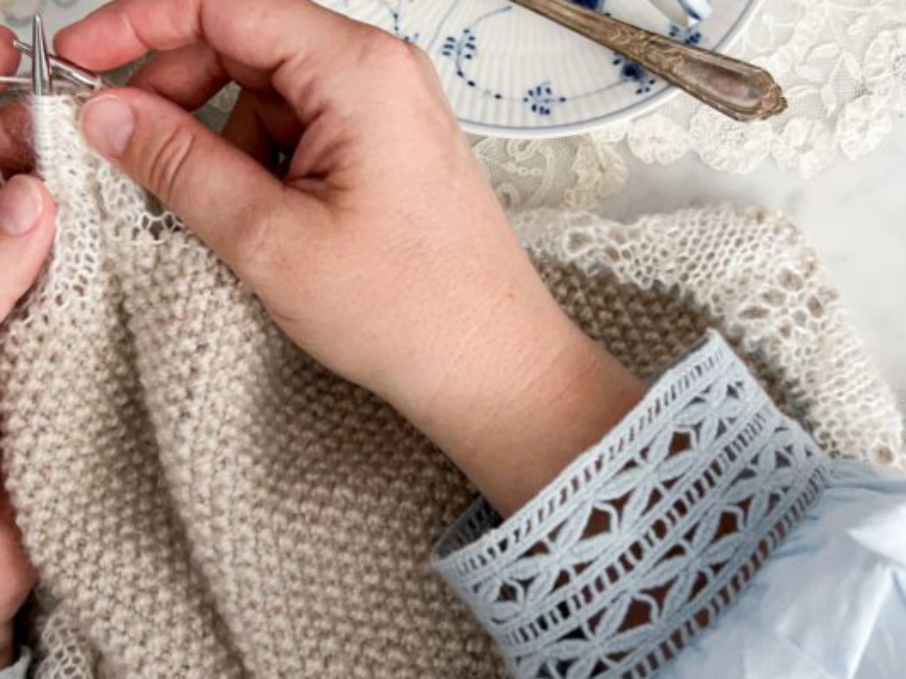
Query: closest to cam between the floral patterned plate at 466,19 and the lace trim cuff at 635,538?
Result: lace trim cuff
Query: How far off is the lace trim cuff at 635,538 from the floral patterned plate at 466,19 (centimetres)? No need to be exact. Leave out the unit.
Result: 15
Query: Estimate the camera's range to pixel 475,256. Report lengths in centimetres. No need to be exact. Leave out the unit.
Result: 50
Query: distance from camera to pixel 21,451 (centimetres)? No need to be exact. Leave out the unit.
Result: 51
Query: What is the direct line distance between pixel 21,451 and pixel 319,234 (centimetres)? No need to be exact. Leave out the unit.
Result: 9
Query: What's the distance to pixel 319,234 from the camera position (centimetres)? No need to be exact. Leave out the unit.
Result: 50
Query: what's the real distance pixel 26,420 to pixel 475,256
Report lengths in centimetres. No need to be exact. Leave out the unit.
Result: 12
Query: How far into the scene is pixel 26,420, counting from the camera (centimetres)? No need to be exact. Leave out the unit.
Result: 51
